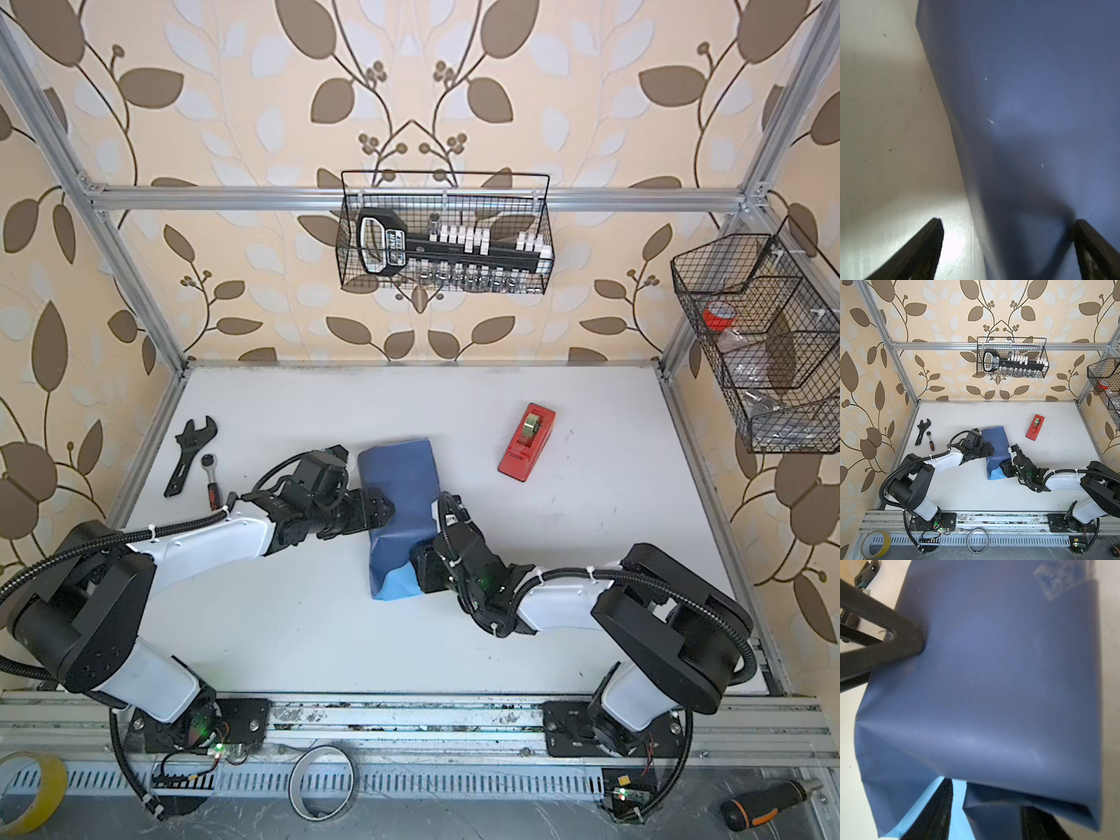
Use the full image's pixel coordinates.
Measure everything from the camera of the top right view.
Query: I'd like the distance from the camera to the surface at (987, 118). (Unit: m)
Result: approximately 0.072 meters
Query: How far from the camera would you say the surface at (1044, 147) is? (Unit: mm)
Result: approximately 78 millimeters
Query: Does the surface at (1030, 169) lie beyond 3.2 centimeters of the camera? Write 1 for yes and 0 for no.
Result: 1
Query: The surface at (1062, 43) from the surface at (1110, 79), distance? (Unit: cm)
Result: approximately 4.4 centimeters
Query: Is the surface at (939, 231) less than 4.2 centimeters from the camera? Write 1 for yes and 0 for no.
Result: 0
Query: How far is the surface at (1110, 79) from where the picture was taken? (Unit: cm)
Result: approximately 9.0 centimeters
